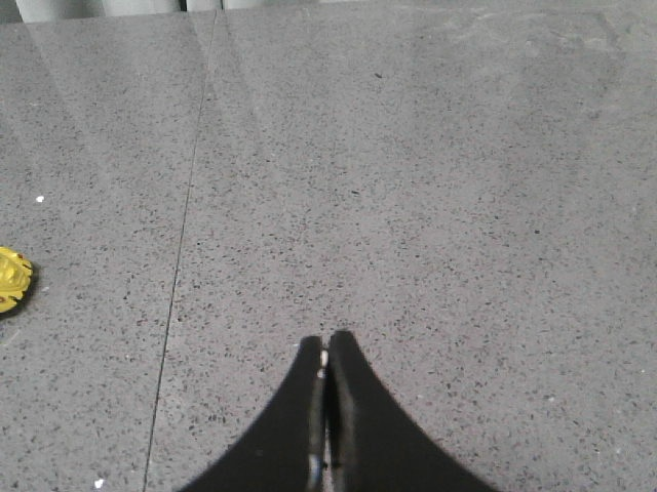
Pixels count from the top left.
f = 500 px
From this vantage point, how far off is the yellow beetle seen at (18,284)?
1: 30 cm 2: 6 cm 3: 14 cm 4: 67 cm
1
How much left-right adjustment before the fingers are lined up with the yellow beetle seen at (18,284)?
1: 19 cm right 2: 19 cm left
2
